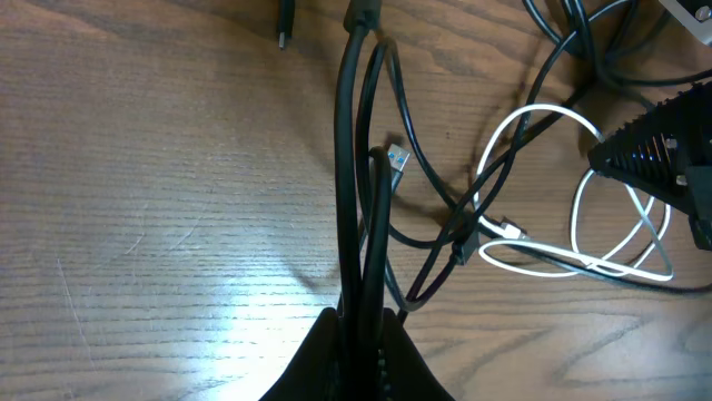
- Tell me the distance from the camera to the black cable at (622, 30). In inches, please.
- 9.6 inches
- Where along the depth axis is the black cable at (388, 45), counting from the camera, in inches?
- 8.0 inches
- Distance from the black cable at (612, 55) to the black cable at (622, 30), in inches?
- 0.6 inches
